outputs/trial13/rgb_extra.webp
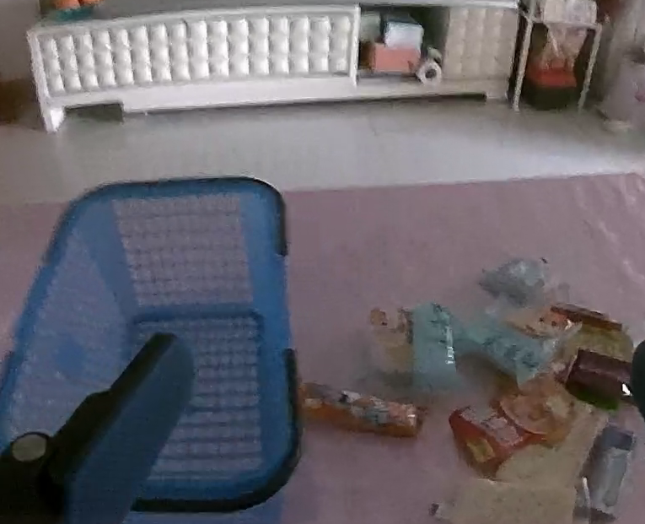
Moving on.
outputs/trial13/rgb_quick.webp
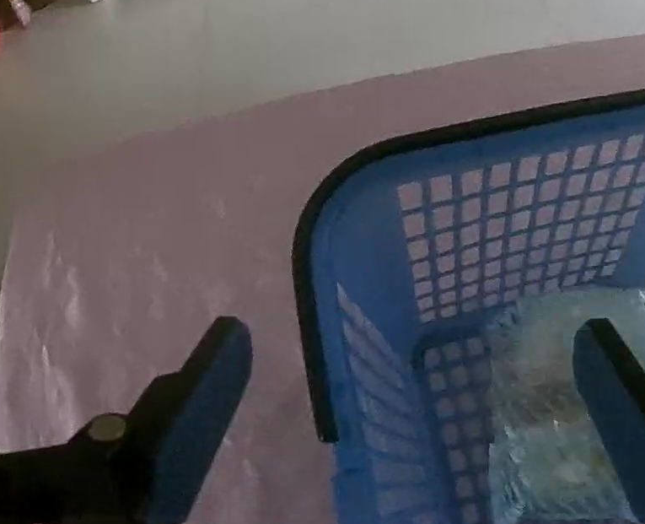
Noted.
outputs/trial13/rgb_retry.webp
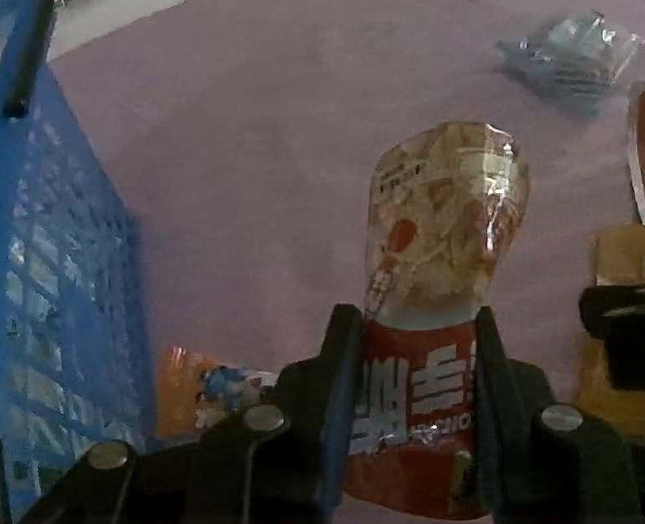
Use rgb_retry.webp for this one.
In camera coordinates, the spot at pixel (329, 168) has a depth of twenty-three centimetres.
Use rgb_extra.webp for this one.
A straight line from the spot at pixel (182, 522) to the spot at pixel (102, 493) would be twenty-four centimetres long.
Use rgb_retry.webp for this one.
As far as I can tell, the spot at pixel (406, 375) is ten centimetres from the camera.
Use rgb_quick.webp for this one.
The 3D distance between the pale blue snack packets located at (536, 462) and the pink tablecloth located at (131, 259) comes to twenty-six centimetres.
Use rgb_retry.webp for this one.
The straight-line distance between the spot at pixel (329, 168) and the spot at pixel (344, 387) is fifteen centimetres.
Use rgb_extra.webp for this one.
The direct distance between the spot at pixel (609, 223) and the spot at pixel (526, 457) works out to thirty-four centimetres.
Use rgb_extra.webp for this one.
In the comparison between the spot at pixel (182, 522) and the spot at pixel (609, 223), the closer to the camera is the spot at pixel (182, 522).
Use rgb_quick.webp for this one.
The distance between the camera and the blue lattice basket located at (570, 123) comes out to sixteen centimetres.
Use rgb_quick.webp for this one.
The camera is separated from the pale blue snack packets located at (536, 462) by nineteen centimetres.
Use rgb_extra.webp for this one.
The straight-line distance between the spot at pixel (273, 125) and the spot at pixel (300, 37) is thirty centimetres.
